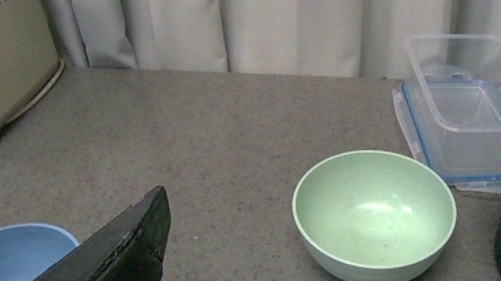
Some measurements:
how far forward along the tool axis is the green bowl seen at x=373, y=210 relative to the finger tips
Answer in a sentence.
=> The axial distance from the jaws to the green bowl is 10.4 inches.
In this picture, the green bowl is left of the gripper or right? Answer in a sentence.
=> Compared with the jaws, the green bowl is off to the right.
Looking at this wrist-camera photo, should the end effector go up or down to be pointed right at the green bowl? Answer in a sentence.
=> For pointing at the green bowl, the required shift in the wrist image is down.
